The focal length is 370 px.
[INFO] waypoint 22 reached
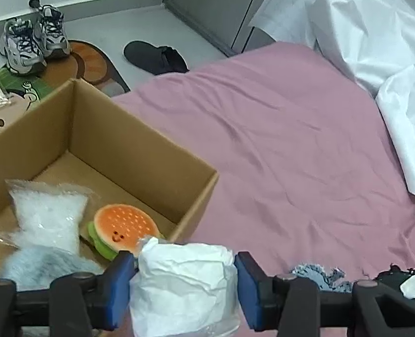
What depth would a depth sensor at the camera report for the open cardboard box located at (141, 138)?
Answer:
I'd estimate 305 mm.
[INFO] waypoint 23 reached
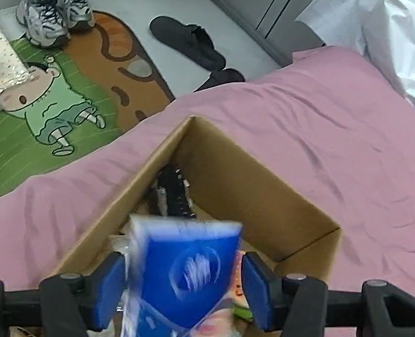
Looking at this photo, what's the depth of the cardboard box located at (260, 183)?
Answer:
The depth is 292 mm.
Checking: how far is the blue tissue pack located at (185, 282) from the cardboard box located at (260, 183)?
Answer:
About 171 mm apart.
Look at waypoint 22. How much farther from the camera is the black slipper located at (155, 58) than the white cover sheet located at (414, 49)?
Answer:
My estimate is 507 mm.
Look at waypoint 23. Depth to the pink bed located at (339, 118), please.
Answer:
513 mm.
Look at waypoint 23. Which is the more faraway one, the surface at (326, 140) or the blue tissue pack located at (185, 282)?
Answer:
The surface at (326, 140), it's more distant.
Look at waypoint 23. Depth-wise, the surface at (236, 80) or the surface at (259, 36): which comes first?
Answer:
Going with the surface at (236, 80).
